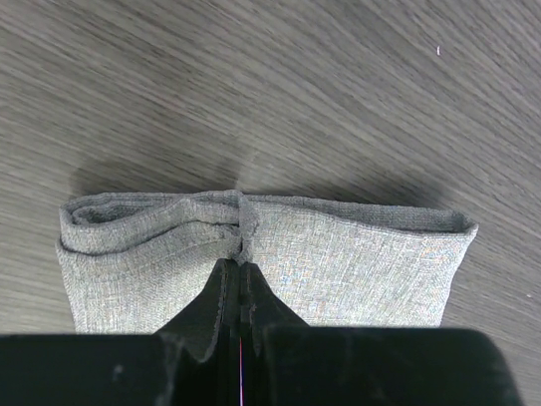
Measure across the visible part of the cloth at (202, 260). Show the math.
Physical span: about 16.6 cm
Edge pixels: (61, 264), (463, 255)
Span in the image = sqrt((463 - 61)^2 + (264 - 255)^2) = 402 px
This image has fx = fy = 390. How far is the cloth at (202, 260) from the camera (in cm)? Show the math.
Distance = focal length * physical span / span in the image = 390 * 16.6 / 402 = 16.1 cm
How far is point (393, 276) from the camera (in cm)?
17.9
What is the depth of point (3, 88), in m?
0.117
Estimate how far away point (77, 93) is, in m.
0.122
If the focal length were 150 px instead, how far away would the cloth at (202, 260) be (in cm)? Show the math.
Distance = focal length * physical span / span in the image = 150 * 16.6 / 402 = 6.2 cm
